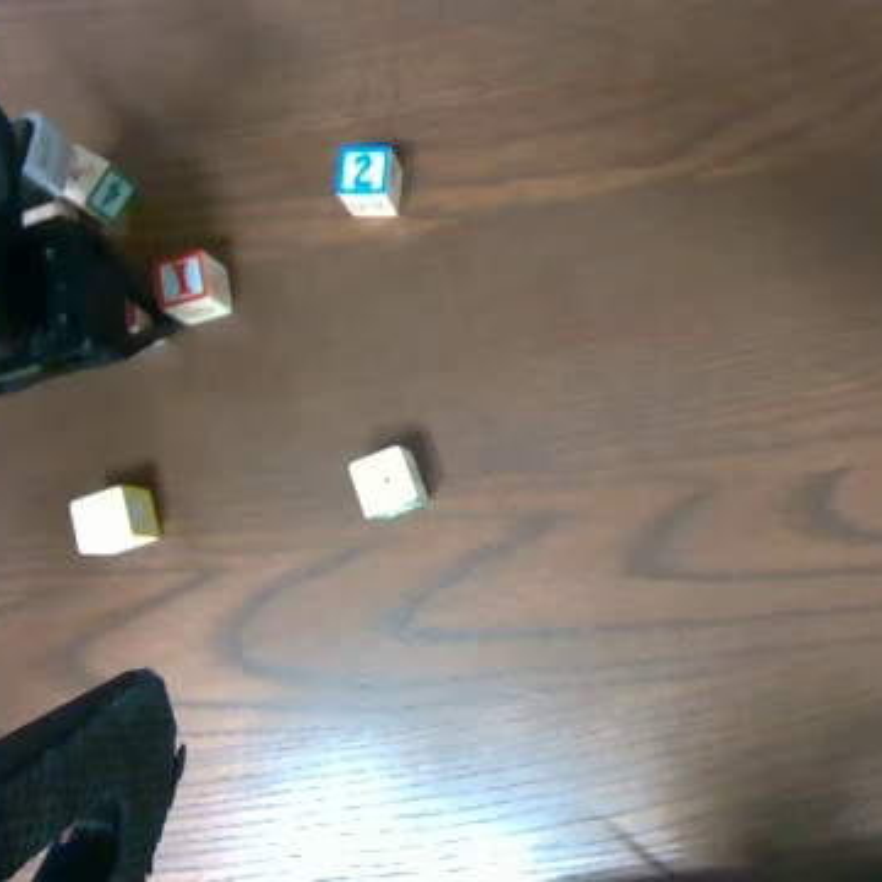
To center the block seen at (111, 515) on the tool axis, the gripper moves 24.0 centimetres to the left and 14.6 centimetres down.
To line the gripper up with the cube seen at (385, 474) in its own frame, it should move 8.8 centimetres to the left and 12.2 centimetres down.
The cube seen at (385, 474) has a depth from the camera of 42.3 centimetres.
